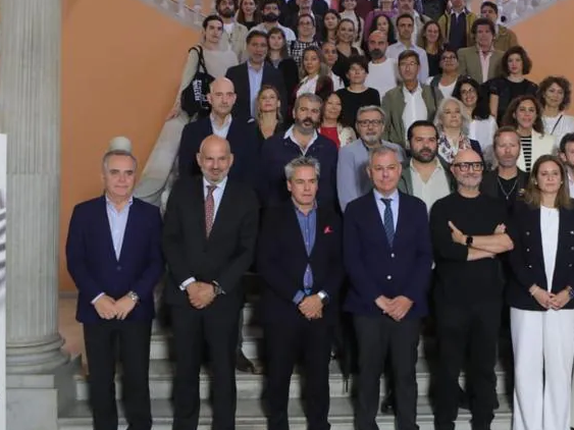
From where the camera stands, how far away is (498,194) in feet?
13.2

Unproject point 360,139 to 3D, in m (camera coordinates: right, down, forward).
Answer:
(0.47, -0.49, 4.42)

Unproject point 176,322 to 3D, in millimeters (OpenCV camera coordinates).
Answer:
(-563, 557, 3707)

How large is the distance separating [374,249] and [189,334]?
1.06 m

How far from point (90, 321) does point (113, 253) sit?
0.37m

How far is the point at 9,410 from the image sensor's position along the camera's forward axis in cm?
416

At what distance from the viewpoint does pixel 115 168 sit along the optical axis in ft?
12.1

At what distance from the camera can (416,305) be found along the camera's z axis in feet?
11.8

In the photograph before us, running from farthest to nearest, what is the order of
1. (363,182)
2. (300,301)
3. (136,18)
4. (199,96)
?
(136,18) → (199,96) → (363,182) → (300,301)

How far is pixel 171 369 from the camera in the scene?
4587mm

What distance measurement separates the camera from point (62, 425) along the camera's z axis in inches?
163

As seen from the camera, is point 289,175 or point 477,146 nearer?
point 289,175

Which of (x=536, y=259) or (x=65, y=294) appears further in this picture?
(x=65, y=294)

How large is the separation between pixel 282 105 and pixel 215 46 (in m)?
1.06

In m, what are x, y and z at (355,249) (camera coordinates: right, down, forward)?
(0.36, 0.18, 3.61)

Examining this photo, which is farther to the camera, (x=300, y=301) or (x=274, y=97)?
(x=274, y=97)

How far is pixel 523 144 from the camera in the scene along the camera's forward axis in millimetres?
4521

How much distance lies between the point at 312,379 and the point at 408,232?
0.93 metres

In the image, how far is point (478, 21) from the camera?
603cm

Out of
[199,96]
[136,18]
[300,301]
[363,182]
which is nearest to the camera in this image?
[300,301]

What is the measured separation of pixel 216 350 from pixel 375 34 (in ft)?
11.1

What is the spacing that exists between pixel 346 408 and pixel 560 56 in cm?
614

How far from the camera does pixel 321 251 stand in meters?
3.63
